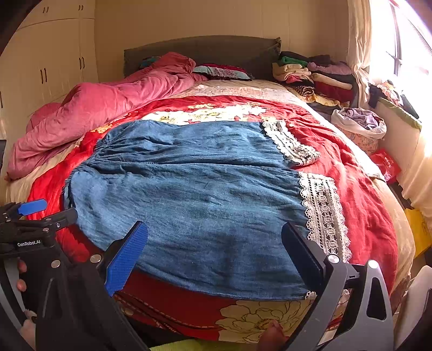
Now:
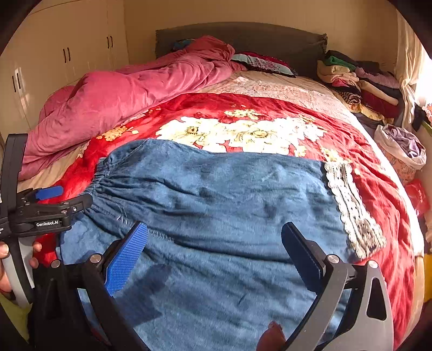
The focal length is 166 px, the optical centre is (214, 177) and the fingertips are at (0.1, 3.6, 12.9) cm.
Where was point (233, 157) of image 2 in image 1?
[194, 125]
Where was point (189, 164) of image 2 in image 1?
[164, 132]
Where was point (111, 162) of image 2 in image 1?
[108, 139]
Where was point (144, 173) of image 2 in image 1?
[136, 135]
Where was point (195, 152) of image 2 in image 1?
[168, 125]
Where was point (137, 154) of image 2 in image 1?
[129, 129]
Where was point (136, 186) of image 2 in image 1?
[130, 144]
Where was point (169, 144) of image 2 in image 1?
[150, 122]
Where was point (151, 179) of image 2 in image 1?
[140, 137]
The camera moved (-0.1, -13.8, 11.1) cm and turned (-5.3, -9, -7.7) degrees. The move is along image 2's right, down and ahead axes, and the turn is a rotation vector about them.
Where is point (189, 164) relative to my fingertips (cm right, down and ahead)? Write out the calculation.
Same point in image 1: (164, 132)
Lens distortion: too large to triangulate
Depth by eye ≈ 27.8 cm
Right of the camera = (x - centre x) * depth / focal length = (189 - 214) * 27.8 / 166 = -4.2 cm
Down from the camera = (y - centre y) * depth / focal length = (164 - 177) * 27.8 / 166 = -2.2 cm
From the fingertips = (right, down, depth) - fingertips = (-4.2, -2.2, 27.8) - (0.1, 3.6, 12.9) = (-4.3, -5.8, 14.9) cm
Would closing now pinch that exact spot? no
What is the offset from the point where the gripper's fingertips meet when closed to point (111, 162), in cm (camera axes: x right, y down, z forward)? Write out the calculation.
Same point in image 1: (108, 139)
Lens distortion: too large to triangulate
Depth by eye ≈ 27.5 cm
Right of the camera ≈ -19.9 cm
Down from the camera ≈ -2.8 cm
From the fingertips = (right, down, depth) - fingertips = (-19.9, -2.8, 27.5) - (0.1, 3.6, 12.9) = (-20.0, -6.4, 14.6) cm
Would closing now pinch that exact spot? no
